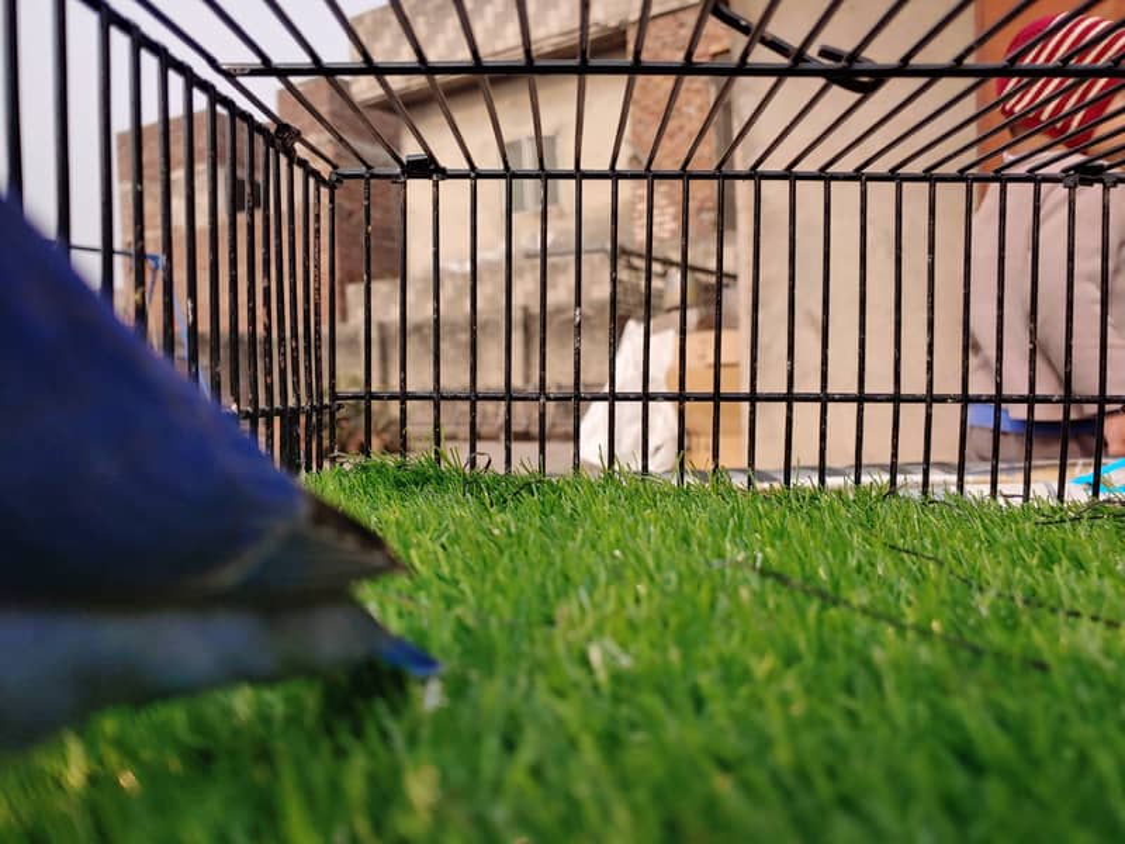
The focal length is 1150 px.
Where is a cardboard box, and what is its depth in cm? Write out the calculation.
Position in the image: (706, 408)
Endpoints: (706, 329), (720, 466)
Size in pixels = √((720 - 706)² + (466 - 329)²) = 138 px
Actual size ≈ 38.4 cm
Distance from the camera = focal length · actual size / size in pixels = 1150 · 38.4 / 138 = 320.0 cm
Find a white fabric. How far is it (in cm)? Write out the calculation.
Position in the image: (633, 408)
Endpoints: (620, 466), (653, 334)
Size in pixels = √((653 - 620)² + (466 - 334)²) = 136 px
Actual size ≈ 41.7 cm
Distance from the camera = focal length · actual size / size in pixels = 1150 · 41.7 / 136 = 352.6 cm
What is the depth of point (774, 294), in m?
2.804
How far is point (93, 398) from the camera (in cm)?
118.0
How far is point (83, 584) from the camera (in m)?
1.170
